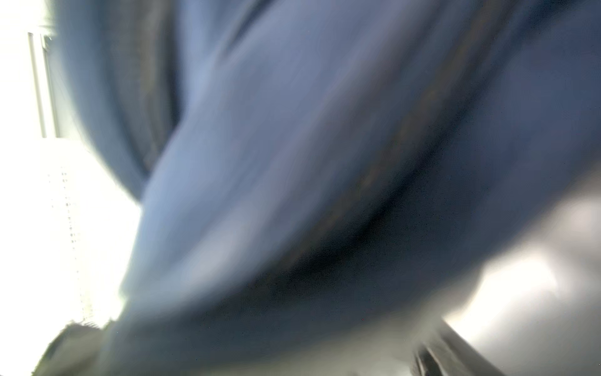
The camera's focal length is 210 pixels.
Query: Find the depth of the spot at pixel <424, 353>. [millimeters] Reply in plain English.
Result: The camera is 79 millimetres from the spot at pixel <424, 353>.
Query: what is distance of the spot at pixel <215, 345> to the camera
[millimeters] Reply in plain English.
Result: It's 74 millimetres away.
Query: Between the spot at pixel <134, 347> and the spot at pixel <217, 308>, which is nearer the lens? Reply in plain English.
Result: The nearer one is the spot at pixel <134, 347>.
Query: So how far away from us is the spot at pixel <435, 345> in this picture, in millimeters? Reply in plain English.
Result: That's 73 millimetres.
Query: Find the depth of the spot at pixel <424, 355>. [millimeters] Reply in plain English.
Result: Maybe 79 millimetres.
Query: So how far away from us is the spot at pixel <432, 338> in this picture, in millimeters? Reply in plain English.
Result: 75 millimetres from the camera.
